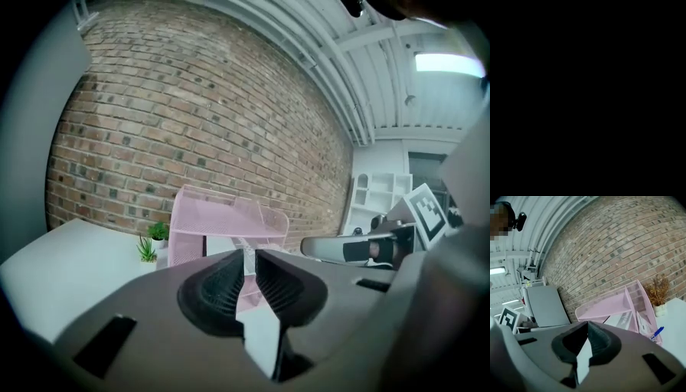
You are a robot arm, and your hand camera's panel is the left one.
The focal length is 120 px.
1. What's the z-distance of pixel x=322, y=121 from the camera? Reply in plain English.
The camera is separated from pixel x=322, y=121 by 1013 mm.
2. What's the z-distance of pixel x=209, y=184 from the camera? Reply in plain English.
The camera is separated from pixel x=209, y=184 by 544 mm.
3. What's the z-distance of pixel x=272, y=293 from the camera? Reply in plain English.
The camera is separated from pixel x=272, y=293 by 80 mm.
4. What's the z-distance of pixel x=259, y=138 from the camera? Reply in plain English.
The camera is separated from pixel x=259, y=138 by 644 mm.
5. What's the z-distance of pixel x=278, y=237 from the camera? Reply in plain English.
The camera is separated from pixel x=278, y=237 by 232 mm.
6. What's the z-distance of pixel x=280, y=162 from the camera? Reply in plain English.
The camera is separated from pixel x=280, y=162 by 755 mm.
